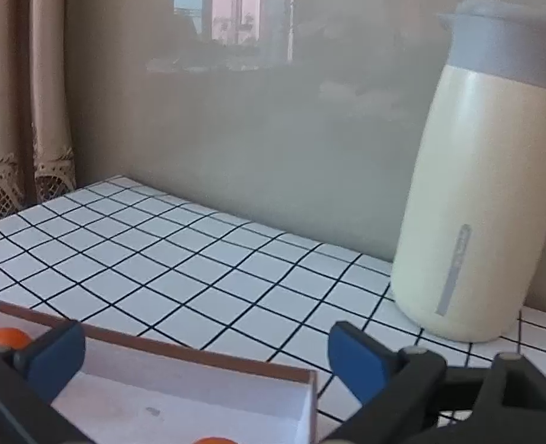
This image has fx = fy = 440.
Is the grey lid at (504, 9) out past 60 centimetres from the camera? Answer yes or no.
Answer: no
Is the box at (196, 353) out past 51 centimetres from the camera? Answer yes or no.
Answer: no
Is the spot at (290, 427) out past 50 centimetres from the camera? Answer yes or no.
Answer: no
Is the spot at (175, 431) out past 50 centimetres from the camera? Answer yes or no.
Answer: no
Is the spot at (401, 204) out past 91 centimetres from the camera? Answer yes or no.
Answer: no
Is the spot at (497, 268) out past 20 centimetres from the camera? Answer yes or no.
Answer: yes
